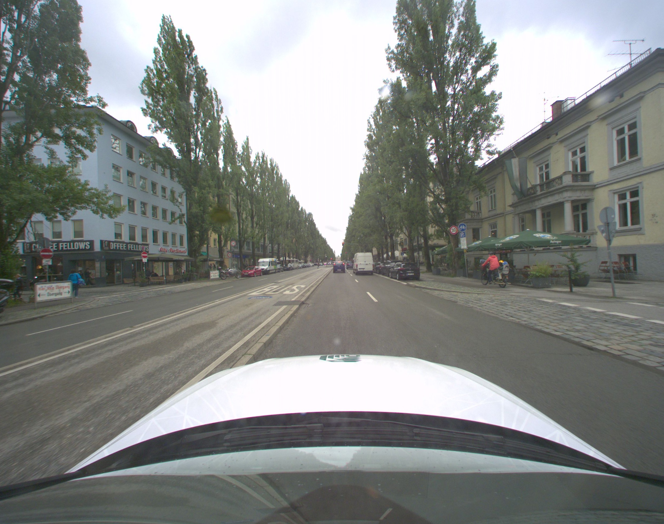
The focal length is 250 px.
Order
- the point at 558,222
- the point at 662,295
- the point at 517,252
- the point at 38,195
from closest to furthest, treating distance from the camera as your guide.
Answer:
the point at 662,295
the point at 38,195
the point at 558,222
the point at 517,252

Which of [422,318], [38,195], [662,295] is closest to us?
[422,318]

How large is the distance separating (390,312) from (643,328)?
5026mm

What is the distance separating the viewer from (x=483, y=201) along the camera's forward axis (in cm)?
2760

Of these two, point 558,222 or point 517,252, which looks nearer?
point 558,222

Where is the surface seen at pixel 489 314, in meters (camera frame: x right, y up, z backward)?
(4.15, -1.45, -6.77)

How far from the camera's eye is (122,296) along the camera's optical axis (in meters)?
14.4

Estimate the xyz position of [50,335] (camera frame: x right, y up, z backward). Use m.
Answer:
(-6.95, -1.80, -6.04)

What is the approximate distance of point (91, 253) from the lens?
2312 cm

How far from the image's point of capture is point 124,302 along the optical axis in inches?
486

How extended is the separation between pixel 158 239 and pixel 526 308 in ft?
120

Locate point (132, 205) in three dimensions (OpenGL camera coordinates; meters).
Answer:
(-22.73, 6.01, -27.66)

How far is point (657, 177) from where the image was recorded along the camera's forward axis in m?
12.5

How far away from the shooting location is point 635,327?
16.1 ft

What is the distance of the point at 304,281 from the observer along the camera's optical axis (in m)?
18.4

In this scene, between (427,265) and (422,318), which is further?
(427,265)

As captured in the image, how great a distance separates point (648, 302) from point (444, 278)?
10.8 meters

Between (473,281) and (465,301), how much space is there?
6843 millimetres

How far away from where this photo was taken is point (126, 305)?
11.2 m

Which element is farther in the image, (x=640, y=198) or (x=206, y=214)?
(x=206, y=214)

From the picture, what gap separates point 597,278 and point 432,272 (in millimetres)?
12608

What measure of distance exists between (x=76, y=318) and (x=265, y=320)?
752 cm

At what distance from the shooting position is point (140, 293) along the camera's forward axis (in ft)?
51.6
